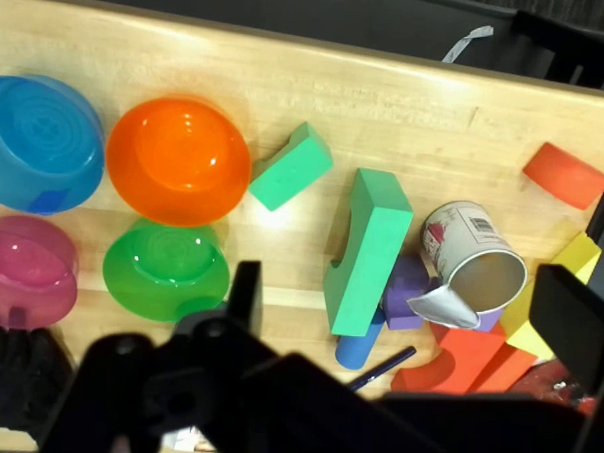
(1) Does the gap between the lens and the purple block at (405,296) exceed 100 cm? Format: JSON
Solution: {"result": false}
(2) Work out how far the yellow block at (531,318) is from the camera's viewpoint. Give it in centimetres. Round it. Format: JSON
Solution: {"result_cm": 16}
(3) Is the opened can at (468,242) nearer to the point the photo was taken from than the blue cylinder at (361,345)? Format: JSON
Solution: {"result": true}
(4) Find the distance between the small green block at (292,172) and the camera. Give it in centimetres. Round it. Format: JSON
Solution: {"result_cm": 42}
